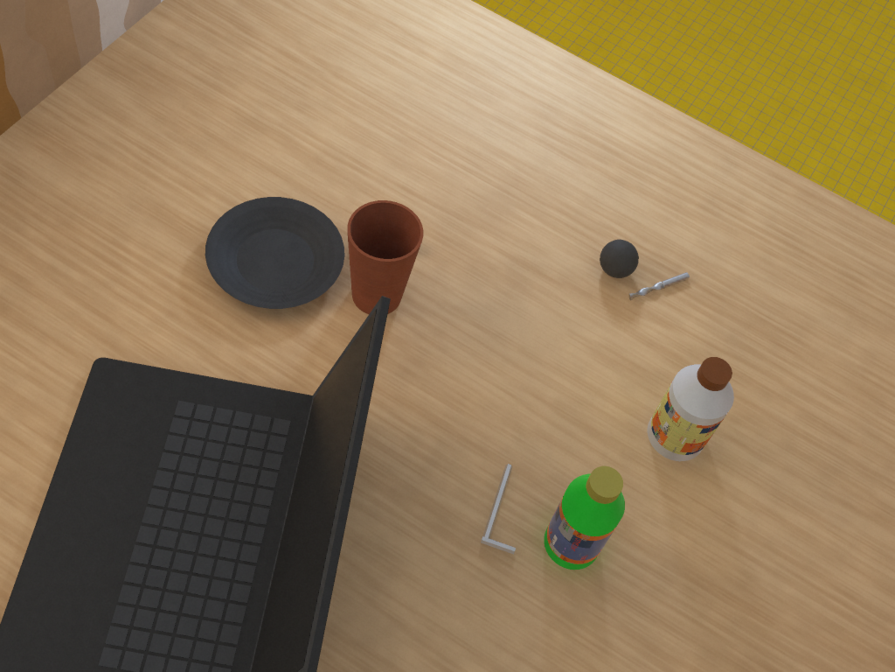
[request] Work out how far the plate at x=274, y=252 is from the camera's viewpoint. [inches] Leave out the unit.
[reply] 49.5
[request] Checking: how far is the surface at x=231, y=281 from my camera right now (inches)? Leave out the unit.
[reply] 48.0
[request] Checking: how far is the bottle at x=586, y=518 from the plate at x=274, y=252 (inches)? Leave out the unit.
[reply] 18.1
[request] For this image, determine the depth of the surface at x=373, y=433. [inches] Leave out the unit.
[reply] 45.7
[request] Need depth of the bottle at x=586, y=518 from the camera. [inches] Leave out the unit.
[reply] 40.4
[request] Distance to the surface at x=883, y=136 exceeds distance to the hex key at x=495, y=513 by how much (inches)? Leave out the unit.
[reply] 48.6
[request] How far do you reckon the surface at x=373, y=433 is from the hex key at x=495, y=513 (inches)? Leave out the unit.
[reply] 5.7
[request] For the surface at x=653, y=192 and the surface at x=306, y=508, which is farther from the camera?
[reply] surface at x=653, y=192
